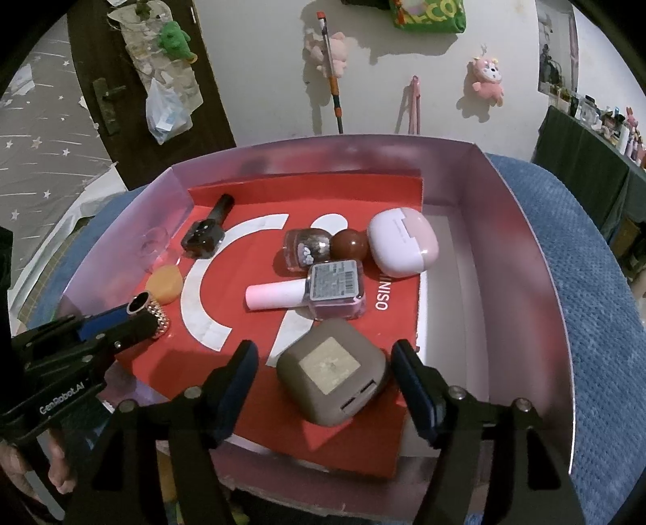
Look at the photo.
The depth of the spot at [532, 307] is 8.1 cm.
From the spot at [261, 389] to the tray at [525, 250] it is 16.2 cm.
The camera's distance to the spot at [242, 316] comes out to 16.7 cm.
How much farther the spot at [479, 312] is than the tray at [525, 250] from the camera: 4.7 cm.
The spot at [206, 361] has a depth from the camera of 14.7 cm.
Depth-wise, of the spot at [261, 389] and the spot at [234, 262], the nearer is the spot at [261, 389].
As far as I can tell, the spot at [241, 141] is 131.6 cm from the camera.
